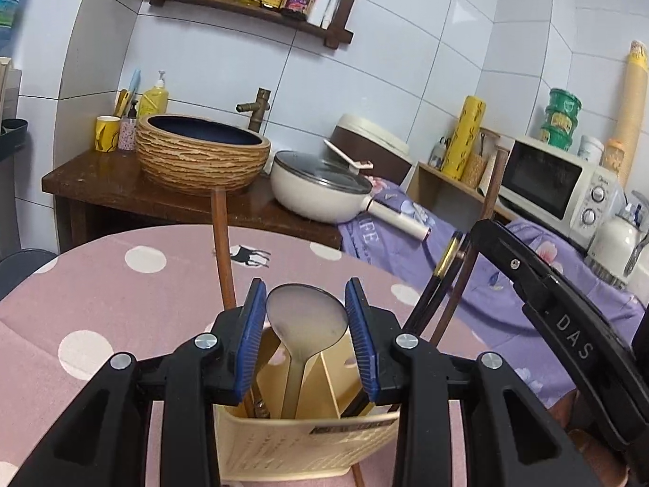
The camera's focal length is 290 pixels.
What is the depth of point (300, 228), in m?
0.70
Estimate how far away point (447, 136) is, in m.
1.23
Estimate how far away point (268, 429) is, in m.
0.11
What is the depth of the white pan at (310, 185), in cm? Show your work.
Real size ≈ 43.5 cm
Opposite edges: (271, 171), (427, 234)
Size in the image = √((427 - 271)² + (234 - 171)²) = 168 px
Distance from the camera = focal length · real size / size in the image = 290 · 43.5 / 168 = 75.1 cm
